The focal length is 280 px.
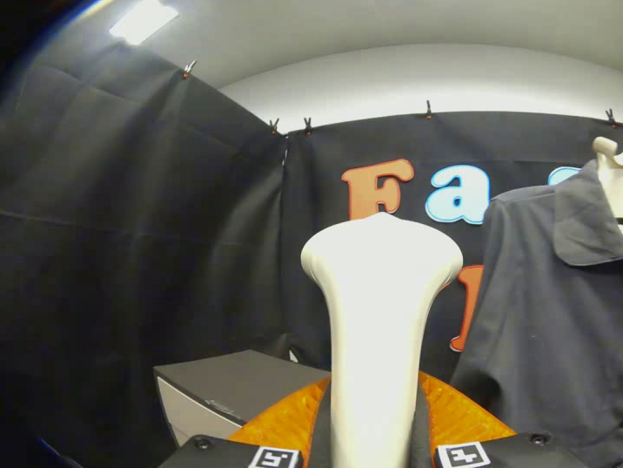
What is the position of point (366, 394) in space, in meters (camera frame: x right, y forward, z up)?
(0.018, 0.091, -0.071)

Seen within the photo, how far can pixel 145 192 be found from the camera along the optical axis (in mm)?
729

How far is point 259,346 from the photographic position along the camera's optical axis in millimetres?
1044

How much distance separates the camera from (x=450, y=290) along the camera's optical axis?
79.3cm

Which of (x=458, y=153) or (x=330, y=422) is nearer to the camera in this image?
(x=330, y=422)

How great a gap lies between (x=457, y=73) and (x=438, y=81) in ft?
0.44

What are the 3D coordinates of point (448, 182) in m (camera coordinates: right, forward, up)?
(0.485, 0.913, 0.223)

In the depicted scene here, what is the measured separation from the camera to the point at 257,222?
1.12 metres

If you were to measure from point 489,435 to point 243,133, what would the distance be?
1177mm

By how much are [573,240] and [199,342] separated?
1.02 meters

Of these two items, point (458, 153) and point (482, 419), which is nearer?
point (482, 419)

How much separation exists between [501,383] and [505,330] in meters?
0.07

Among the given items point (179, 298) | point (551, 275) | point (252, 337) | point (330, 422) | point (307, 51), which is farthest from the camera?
point (307, 51)

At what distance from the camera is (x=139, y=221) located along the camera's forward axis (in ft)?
2.34

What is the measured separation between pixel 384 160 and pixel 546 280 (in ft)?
3.08

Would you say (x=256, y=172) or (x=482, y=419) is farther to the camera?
(x=256, y=172)

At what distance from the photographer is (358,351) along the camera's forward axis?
4.05 inches

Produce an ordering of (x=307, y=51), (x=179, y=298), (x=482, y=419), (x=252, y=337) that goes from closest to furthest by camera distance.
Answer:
(x=482, y=419), (x=179, y=298), (x=252, y=337), (x=307, y=51)

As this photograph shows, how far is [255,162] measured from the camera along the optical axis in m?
1.11

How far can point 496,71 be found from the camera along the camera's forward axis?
1.00 m

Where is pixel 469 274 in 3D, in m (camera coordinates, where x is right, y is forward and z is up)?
(0.489, 0.768, -0.144)

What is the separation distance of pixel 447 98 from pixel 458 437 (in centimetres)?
145.4

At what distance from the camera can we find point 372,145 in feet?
3.59
